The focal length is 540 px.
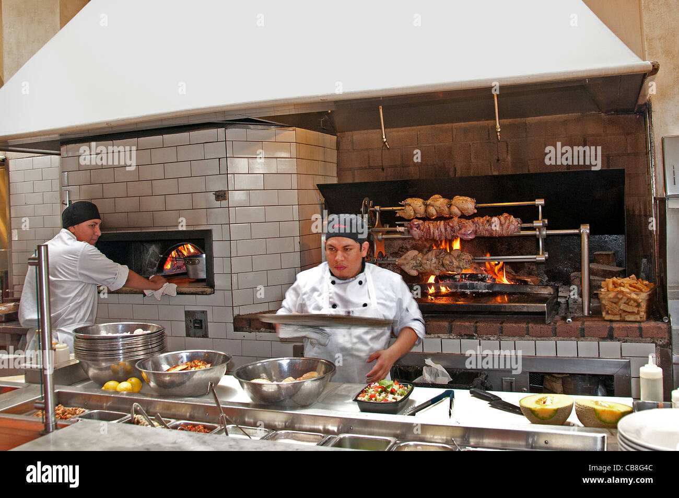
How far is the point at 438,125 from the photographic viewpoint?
5.02 meters

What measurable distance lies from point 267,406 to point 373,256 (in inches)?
108

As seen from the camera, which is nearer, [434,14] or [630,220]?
[434,14]

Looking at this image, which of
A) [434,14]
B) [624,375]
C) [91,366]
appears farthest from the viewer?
[624,375]

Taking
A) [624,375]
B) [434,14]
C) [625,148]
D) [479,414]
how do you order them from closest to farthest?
[434,14] → [479,414] → [624,375] → [625,148]

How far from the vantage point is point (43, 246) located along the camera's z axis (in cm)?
175

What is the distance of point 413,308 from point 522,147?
231 centimetres

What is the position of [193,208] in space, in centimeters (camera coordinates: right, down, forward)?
(-129, -35, 476)

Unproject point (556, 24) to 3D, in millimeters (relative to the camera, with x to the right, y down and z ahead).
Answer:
(669, -690, 1664)

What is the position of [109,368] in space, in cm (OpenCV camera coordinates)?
(-110, 57, 259)

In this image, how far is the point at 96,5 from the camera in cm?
228

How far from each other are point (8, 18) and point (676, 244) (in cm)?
719

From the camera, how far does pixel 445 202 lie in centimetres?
446

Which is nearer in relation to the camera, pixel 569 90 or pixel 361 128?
pixel 569 90

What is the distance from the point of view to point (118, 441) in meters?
1.60

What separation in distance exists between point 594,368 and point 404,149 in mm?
2547

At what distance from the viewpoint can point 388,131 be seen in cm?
518

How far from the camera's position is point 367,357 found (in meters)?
3.17

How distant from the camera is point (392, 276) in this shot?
330cm

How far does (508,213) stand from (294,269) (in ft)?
6.41

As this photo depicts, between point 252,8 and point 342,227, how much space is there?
4.70 ft

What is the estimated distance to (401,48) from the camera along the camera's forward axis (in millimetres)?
1796
